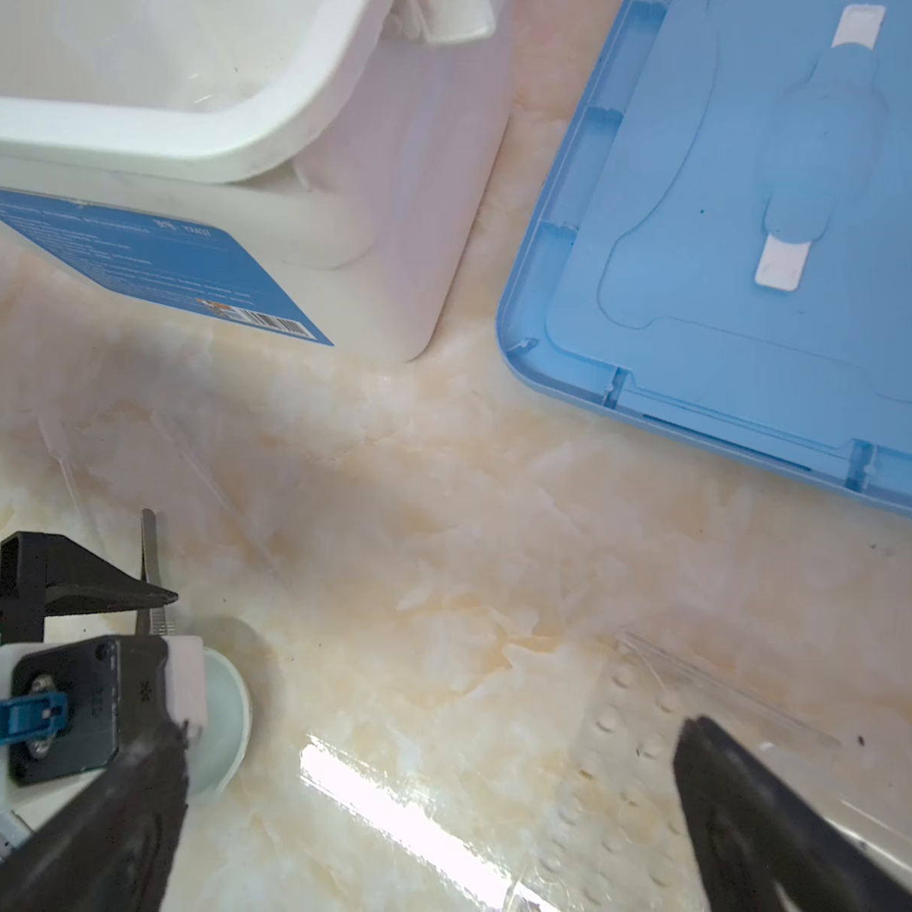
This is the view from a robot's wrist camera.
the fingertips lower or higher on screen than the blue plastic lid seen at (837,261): Lower.
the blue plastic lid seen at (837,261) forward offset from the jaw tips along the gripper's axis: 19.3 centimeters.
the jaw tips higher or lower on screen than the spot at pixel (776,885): Higher.
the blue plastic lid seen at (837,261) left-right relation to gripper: Right.
